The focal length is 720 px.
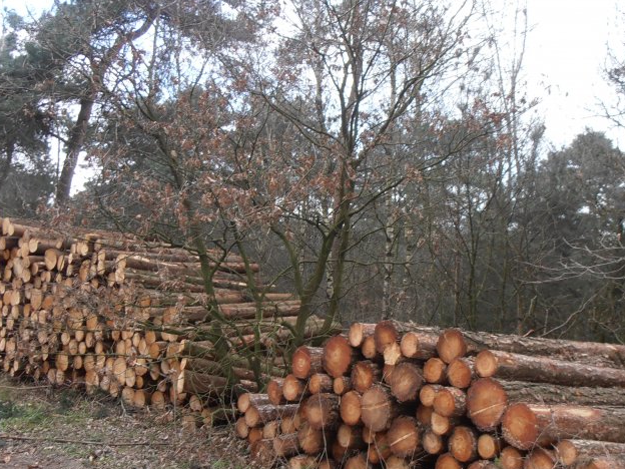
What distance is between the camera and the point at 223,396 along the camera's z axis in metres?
8.07

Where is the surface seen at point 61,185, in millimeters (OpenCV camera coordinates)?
(-5735, -1105, 16560)

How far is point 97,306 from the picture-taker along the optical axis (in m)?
7.87

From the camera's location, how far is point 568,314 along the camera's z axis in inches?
587

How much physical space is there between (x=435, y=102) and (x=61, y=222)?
16.0 ft

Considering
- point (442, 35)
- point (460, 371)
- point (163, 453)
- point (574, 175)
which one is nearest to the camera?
point (460, 371)

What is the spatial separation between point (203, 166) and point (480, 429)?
4.03 meters

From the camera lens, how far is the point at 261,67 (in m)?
8.74

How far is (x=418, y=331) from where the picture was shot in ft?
20.0

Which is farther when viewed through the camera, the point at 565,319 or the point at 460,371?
the point at 565,319

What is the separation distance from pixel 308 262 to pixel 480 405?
345 cm

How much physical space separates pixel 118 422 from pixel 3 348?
3.85 m

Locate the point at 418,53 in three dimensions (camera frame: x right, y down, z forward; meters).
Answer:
(1.26, -2.15, 8.61)

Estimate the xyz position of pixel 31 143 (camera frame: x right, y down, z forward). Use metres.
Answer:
(-7.77, -2.50, 20.08)

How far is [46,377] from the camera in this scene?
10.6 m

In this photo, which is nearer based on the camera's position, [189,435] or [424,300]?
[189,435]

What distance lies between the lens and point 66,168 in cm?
1755

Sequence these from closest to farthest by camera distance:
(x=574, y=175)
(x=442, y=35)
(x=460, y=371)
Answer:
(x=460, y=371) < (x=442, y=35) < (x=574, y=175)

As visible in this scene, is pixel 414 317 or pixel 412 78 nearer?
pixel 412 78

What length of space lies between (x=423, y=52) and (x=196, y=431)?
507 centimetres

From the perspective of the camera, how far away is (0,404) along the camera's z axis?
898 cm

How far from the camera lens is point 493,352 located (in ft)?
18.3

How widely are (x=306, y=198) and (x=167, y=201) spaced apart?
1447 millimetres
